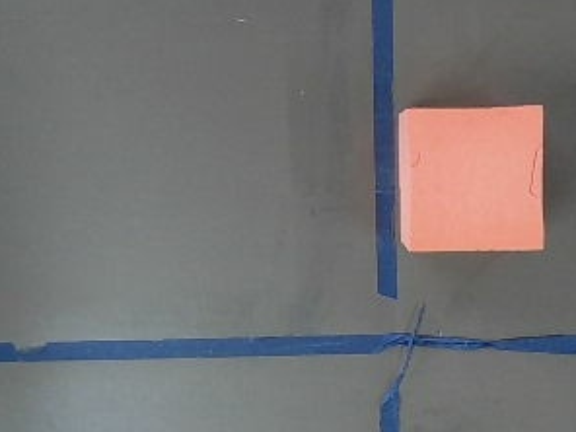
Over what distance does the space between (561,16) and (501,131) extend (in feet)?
0.289

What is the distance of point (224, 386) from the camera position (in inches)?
18.39

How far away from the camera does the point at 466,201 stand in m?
0.398

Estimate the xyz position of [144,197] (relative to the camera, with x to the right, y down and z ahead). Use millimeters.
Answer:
(-71, -9, 464)

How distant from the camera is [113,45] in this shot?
461 mm

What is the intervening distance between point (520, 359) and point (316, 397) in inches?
4.26

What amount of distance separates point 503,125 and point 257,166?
12.7 cm

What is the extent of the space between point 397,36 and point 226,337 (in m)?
0.174

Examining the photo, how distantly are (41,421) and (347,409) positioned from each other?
0.159 metres

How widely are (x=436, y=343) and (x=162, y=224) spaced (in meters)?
0.152

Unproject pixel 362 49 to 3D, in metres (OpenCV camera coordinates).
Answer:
(0.037, -0.081, 0.453)

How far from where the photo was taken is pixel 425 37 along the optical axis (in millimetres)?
451

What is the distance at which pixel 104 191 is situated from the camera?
0.466m

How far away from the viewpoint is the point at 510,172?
1.297 feet

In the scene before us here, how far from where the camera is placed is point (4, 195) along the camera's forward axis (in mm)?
469

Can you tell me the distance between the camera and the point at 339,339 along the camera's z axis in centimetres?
46.2

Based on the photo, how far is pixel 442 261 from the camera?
1.497 ft

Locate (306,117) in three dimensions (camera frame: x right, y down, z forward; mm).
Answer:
(10, -48, 457)
